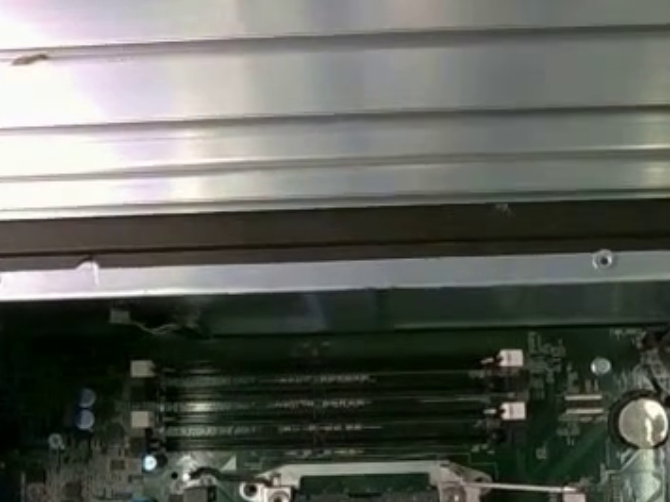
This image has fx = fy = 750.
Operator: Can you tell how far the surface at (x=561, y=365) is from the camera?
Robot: 30.4 cm
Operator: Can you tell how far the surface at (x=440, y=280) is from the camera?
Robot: 16.5 cm
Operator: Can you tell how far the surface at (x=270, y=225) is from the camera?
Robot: 16.9 cm
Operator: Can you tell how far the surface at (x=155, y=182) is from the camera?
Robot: 36.4 cm
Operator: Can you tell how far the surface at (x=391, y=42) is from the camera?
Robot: 37.0 cm
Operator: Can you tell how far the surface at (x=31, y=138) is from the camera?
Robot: 37.2 cm
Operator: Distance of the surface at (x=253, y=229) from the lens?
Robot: 16.9 cm
